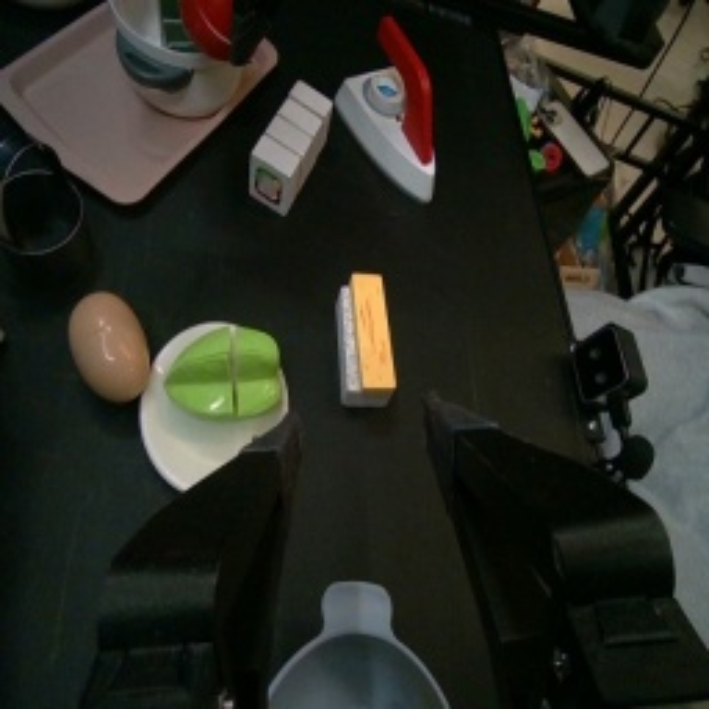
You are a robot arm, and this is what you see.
Identify the one closer to the camera: the yellow block at pixel [369, 336] or the egg at pixel [106, 344].
Answer:
The egg.
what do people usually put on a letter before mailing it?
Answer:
a postage stamp
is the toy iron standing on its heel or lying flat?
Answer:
it's lying flat on its base with the red handle on top.
Say the depth of the white plate at pixel [173, 444].
Answer:
293 millimeters.
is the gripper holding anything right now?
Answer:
no, its jaws are apart with nothing gripped between them.
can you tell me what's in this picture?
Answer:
a black gripper reaches over a dark table scattered with toy items, including a green toy vegetable on a white plate, a brown egg, a toy iron and some small blocks.
